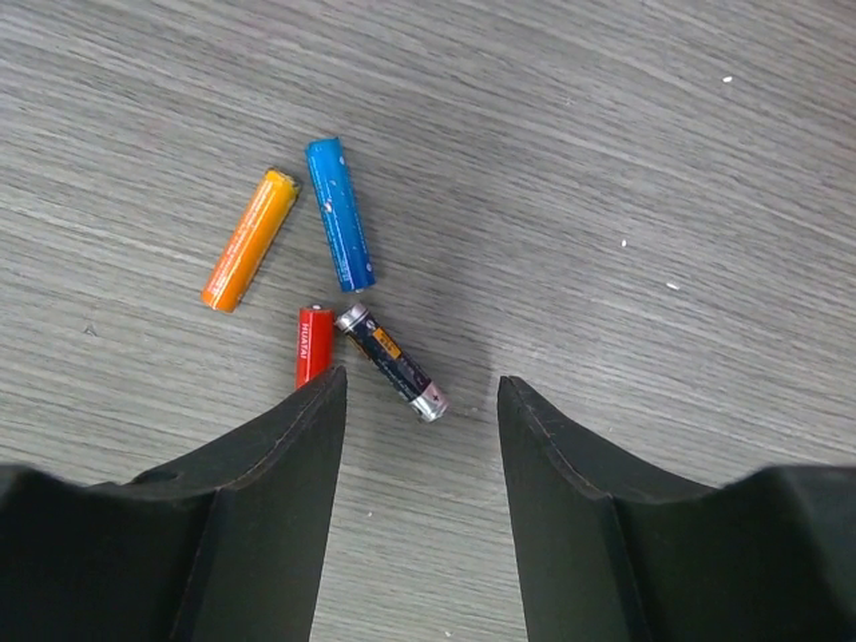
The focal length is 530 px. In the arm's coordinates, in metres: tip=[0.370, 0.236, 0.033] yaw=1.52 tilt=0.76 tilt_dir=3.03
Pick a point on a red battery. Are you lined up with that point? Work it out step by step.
Red battery: at (313, 343)
Spot straight below the gripper: (419, 378)
Error right in the image ≈ -0.031 m
Error up in the image ≈ 0.010 m
Image right, in the arm's axes = (cos(yaw), sin(yaw)) = (cos(1.52), sin(1.52)) = (0.051, 0.999)
Image up, in the arm's axes = (-sin(yaw), cos(yaw)) = (-0.999, 0.051)
Move = error right * image right + error up * image up = -0.031 * (0.051, 0.999) + 0.010 * (-0.999, 0.051) = (-0.012, -0.030) m
Goal = tip + move = (0.370, 0.236) + (-0.012, -0.030) = (0.358, 0.206) m
Length of the move = sqrt((-0.012)^2 + (-0.030)^2) = 0.032 m
Lined up (within 0.02 m)? 0.032 >= 0.02, so no
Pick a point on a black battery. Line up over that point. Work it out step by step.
Black battery: at (391, 363)
Spot straight below the gripper: (419, 378)
Error right in the image ≈ -0.008 m
Error up in the image ≈ 0.005 m
Image right, in the arm's axes = (cos(yaw), sin(yaw)) = (cos(1.52), sin(1.52)) = (0.051, 0.999)
Image up, in the arm's axes = (-sin(yaw), cos(yaw)) = (-0.999, 0.051)
Move = error right * image right + error up * image up = -0.008 * (0.051, 0.999) + 0.005 * (-0.999, 0.051) = (-0.005, -0.008) m
Goal = tip + move = (0.370, 0.236) + (-0.005, -0.008) = (0.365, 0.228) m
Length of the move = sqrt((-0.005)^2 + (-0.008)^2) = 0.009 m
Lined up already (within 0.02 m)? 0.009 < 0.02, so yes
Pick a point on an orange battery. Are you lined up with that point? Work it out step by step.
Orange battery: at (249, 241)
Spot straight below the gripper: (419, 378)
Error right in the image ≈ -0.047 m
Error up in the image ≈ 0.040 m
Image right, in the arm's axes = (cos(yaw), sin(yaw)) = (cos(1.52), sin(1.52)) = (0.051, 0.999)
Image up, in the arm's axes = (-sin(yaw), cos(yaw)) = (-0.999, 0.051)
Move = error right * image right + error up * image up = -0.047 * (0.051, 0.999) + 0.040 * (-0.999, 0.051) = (-0.042, -0.045) m
Goal = tip + move = (0.370, 0.236) + (-0.042, -0.045) = (0.328, 0.191) m
Length of the move = sqrt((-0.042)^2 + (-0.045)^2) = 0.062 m
Lined up (within 0.02 m)? 0.062 >= 0.02, so no
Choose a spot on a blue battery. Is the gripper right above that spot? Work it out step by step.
Blue battery: at (339, 214)
Spot straight below the gripper: (419, 378)
Error right in the image ≈ -0.022 m
Error up in the image ≈ 0.047 m
Image right, in the arm's axes = (cos(yaw), sin(yaw)) = (cos(1.52), sin(1.52)) = (0.051, 0.999)
Image up, in the arm's axes = (-sin(yaw), cos(yaw)) = (-0.999, 0.051)
Move = error right * image right + error up * image up = -0.022 * (0.051, 0.999) + 0.047 * (-0.999, 0.051) = (-0.048, -0.020) m
Goal = tip + move = (0.370, 0.236) + (-0.048, -0.020) = (0.322, 0.216) m
Length of the move = sqrt((-0.048)^2 + (-0.020)^2) = 0.052 m
Lined up (within 0.02 m)? 0.052 >= 0.02, so no
